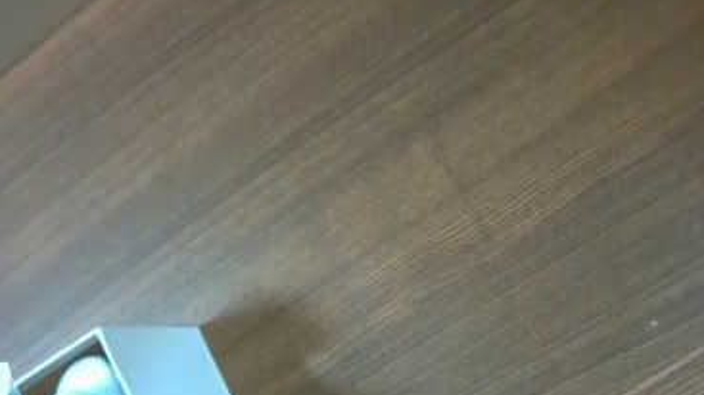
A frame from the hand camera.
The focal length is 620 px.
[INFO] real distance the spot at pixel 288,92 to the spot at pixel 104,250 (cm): 19.6
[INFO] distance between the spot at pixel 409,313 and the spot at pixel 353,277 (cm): 4.9
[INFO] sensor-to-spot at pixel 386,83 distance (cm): 46.6
